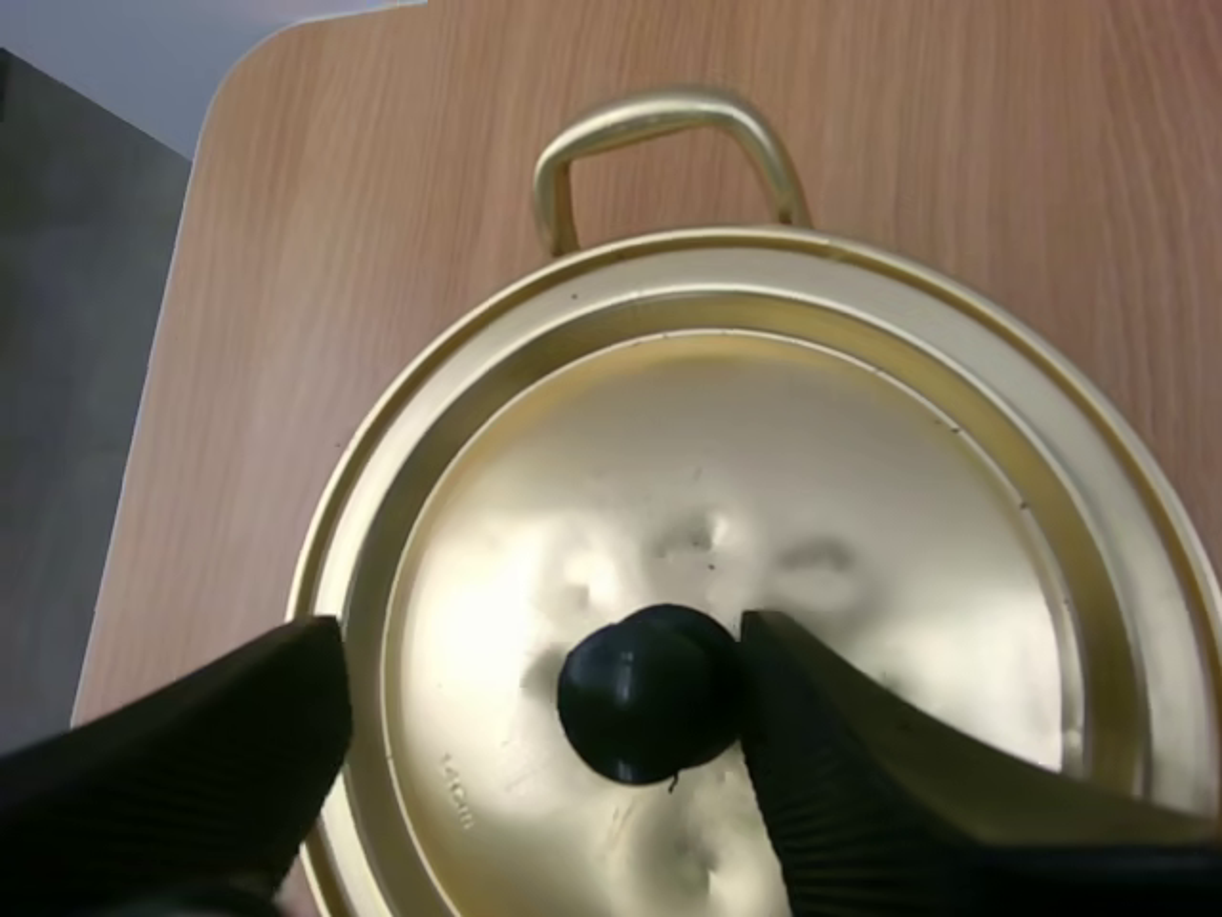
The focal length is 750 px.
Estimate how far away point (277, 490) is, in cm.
24.2
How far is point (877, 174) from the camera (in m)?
0.20
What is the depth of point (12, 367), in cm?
134.2
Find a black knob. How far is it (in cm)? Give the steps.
Pixel: (652, 686)
Opposite edges: (565, 733), (737, 658)
Span in pixels = √((737 − 565)² + (733 − 658)²) = 188 px
Real span ≈ 2.8 cm
Depth = focal length × real span ÷ span in pixels = 750 × 2.8 ÷ 188 = 11.2 cm
